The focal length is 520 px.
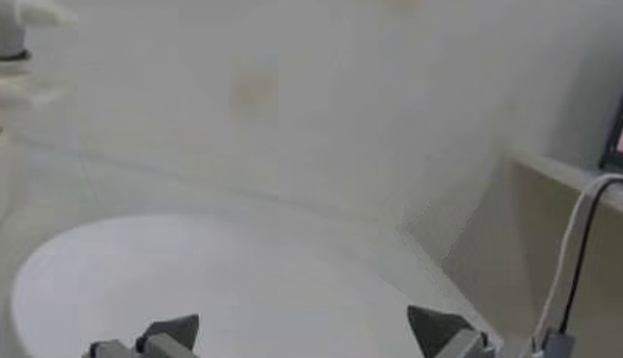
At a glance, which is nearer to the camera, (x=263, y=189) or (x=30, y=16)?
(x=30, y=16)

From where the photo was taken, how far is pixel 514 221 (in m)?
0.809

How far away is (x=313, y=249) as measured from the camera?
0.526 metres

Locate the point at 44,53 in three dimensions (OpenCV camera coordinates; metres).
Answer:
(-0.344, -0.161, 0.649)

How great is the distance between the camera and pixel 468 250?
0.810 metres

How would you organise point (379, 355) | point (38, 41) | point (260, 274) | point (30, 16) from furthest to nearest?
point (38, 41), point (260, 274), point (379, 355), point (30, 16)

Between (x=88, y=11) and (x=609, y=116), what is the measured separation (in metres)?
0.751

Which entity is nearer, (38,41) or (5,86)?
(5,86)

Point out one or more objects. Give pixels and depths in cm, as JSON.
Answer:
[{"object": "plate", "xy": [218, 280], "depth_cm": 44.0}]

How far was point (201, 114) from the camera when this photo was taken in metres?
0.696

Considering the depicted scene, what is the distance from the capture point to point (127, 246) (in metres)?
0.427

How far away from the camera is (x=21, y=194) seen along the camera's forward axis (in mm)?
513

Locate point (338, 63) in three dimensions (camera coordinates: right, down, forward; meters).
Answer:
(0.036, -0.155, 0.707)

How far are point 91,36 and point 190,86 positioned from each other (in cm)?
13.8

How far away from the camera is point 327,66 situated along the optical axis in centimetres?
70.6

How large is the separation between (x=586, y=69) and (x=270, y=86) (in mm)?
456

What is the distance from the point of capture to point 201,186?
70.4 centimetres

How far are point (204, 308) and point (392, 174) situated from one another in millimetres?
431
